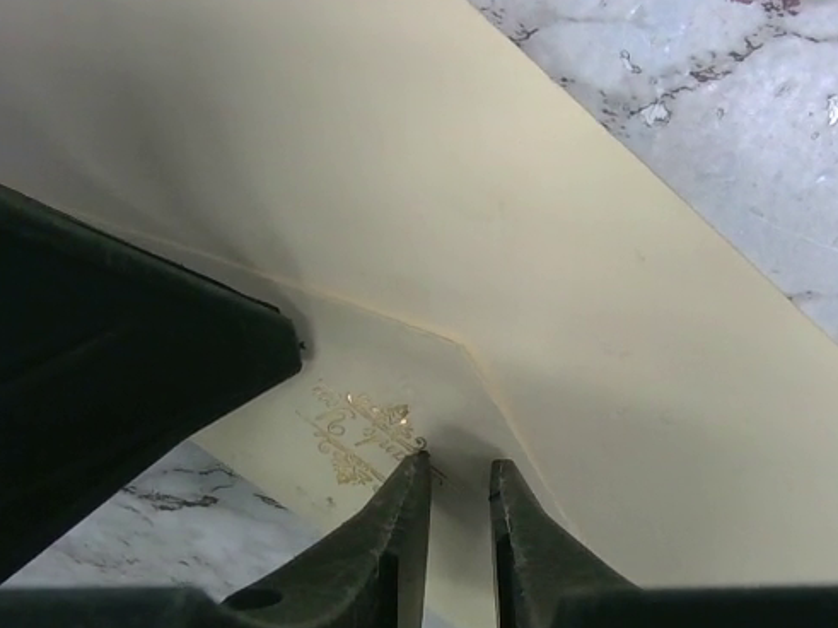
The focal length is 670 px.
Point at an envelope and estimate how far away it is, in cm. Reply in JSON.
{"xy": [321, 137], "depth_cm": 13.0}
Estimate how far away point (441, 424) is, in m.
0.150
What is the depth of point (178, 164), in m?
0.133
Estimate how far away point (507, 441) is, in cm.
15.0
